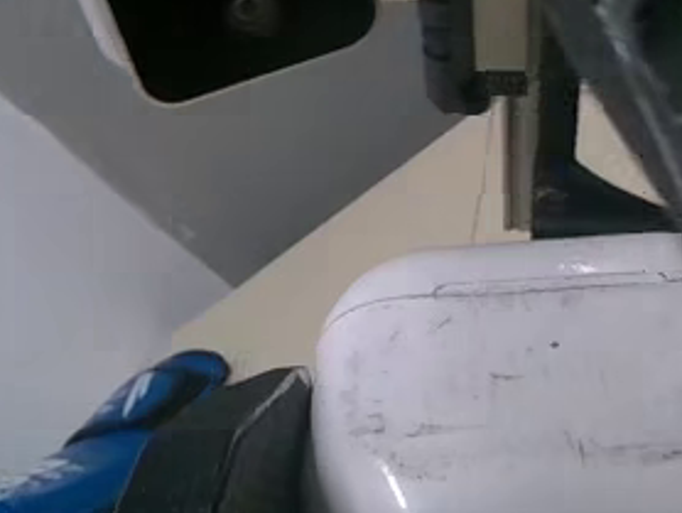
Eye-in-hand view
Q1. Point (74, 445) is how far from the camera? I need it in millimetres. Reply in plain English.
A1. Point (74, 445) is at a depth of 601 mm.

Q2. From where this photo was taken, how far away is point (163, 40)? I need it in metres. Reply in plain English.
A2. The camera is separated from point (163, 40) by 0.150 m.

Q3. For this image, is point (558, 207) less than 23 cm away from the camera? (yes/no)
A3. Yes

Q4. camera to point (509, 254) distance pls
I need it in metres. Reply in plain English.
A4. Point (509, 254) has a depth from the camera of 0.100 m.

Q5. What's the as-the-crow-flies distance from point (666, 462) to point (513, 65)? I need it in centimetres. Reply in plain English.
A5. The distance separating point (666, 462) and point (513, 65) is roughly 7.7 cm.

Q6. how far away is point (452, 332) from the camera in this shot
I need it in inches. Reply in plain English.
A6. From where the picture was taken, point (452, 332) is about 3.6 in away.

